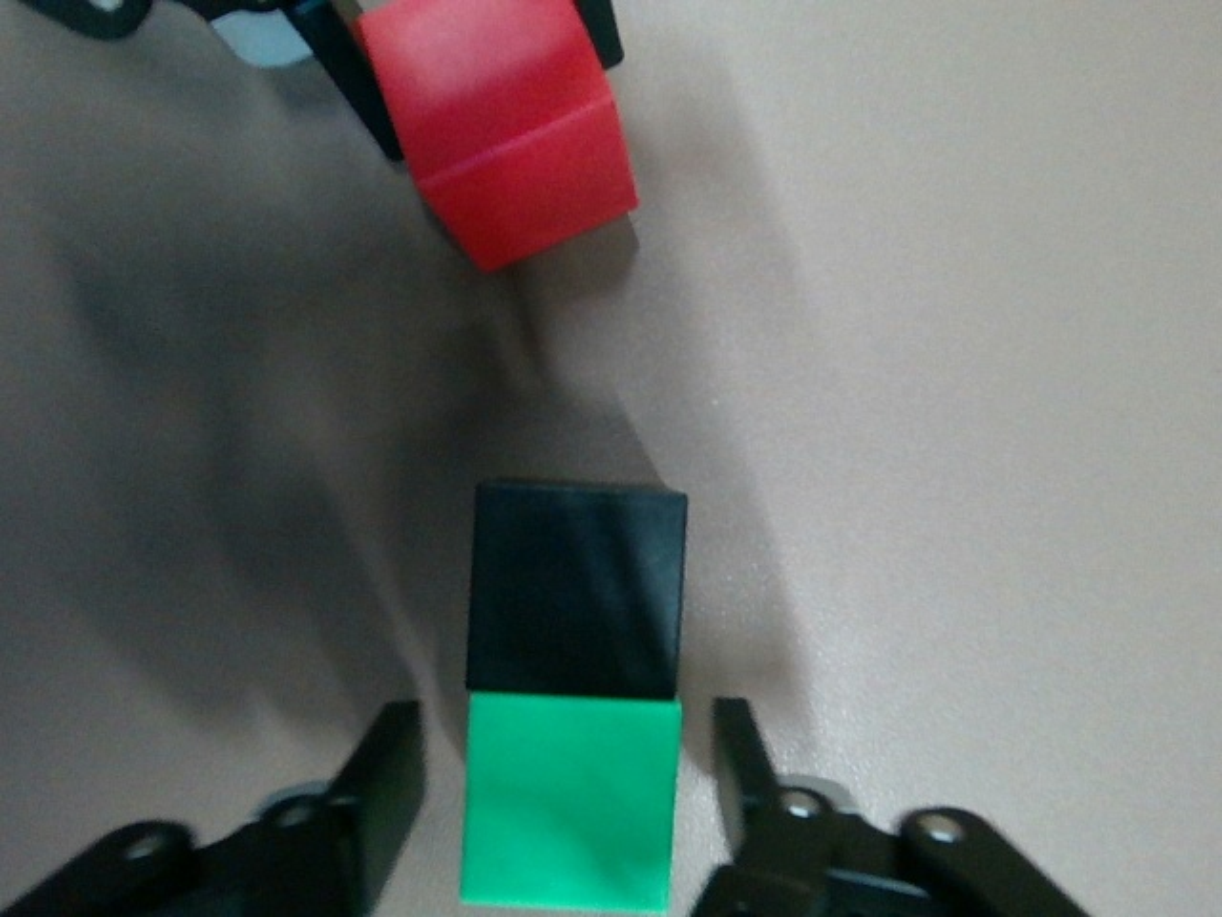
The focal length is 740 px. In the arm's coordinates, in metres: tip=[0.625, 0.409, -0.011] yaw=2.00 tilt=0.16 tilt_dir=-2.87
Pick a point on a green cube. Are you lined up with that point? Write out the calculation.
Green cube: at (571, 805)
Where the gripper would land: (567, 730)
Offset right in the picture ≈ 0.002 m
Offset up in the picture ≈ 0.005 m, after correcting for the viewing angle (in raw pixels, the point is below the landing spot)
Picture right, in the arm's axes = (cos(yaw), sin(yaw)) = (cos(2.00), sin(2.00)) = (-0.416, 0.909)
Picture up, in the arm's axes = (-sin(yaw), cos(yaw)) = (-0.909, -0.416)
Move = offset right × picture right + offset up × picture up = 0.002 × (-0.416, 0.909) + 0.005 × (-0.909, -0.416) = (-0.005, 0.000) m
Target = tip + move = (0.625, 0.409) + (-0.005, 0.000) = (0.620, 0.409) m
Length of the move = √((-0.005)² + 0.000²) = 0.005 m
Lined up (within 0.02 m)? 0.005 < 0.02, so yes
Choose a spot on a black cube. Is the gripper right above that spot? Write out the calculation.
Black cube: at (575, 585)
Where the gripper would land: (567, 730)
Offset right in the picture ≈ 0.004 m
Offset up in the picture ≈ 0.039 m
Picture right, in the arm's axes = (cos(yaw), sin(yaw)) = (cos(2.00), sin(2.00)) = (-0.416, 0.909)
Picture up, in the arm's axes = (-sin(yaw), cos(yaw)) = (-0.909, -0.416)
Move = offset right × picture right + offset up × picture up = 0.004 × (-0.416, 0.909) + 0.039 × (-0.909, -0.416) = (-0.037, -0.013) m
Target = tip + move = (0.625, 0.409) + (-0.037, -0.013) = (0.588, 0.396) m
Length of the move = √((-0.037)² + (-0.013)²) = 0.039 m
Lined up (within 0.02 m)? 0.039 ≥ 0.02, so no
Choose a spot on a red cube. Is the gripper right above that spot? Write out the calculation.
Red cube: at (503, 119)
Where the gripper would land: (567, 730)
Offset right in the picture ≈ -0.007 m
Offset up in the picture ≈ 0.112 m
Picture right, in the arm's axes = (cos(yaw), sin(yaw)) = (cos(2.00), sin(2.00)) = (-0.416, 0.909)
Picture up, in the arm's axes = (-sin(yaw), cos(yaw)) = (-0.909, -0.416)
Move = offset right × picture right + offset up × picture up = -0.007 × (-0.416, 0.909) + 0.112 × (-0.909, -0.416) = (-0.099, -0.053) m
Target = tip + move = (0.625, 0.409) + (-0.099, -0.053) = (0.526, 0.356) m
Length of the move = √((-0.099)² + (-0.053)²) = 0.112 m
Lined up (within 0.02 m)? 0.112 ≥ 0.02, so no
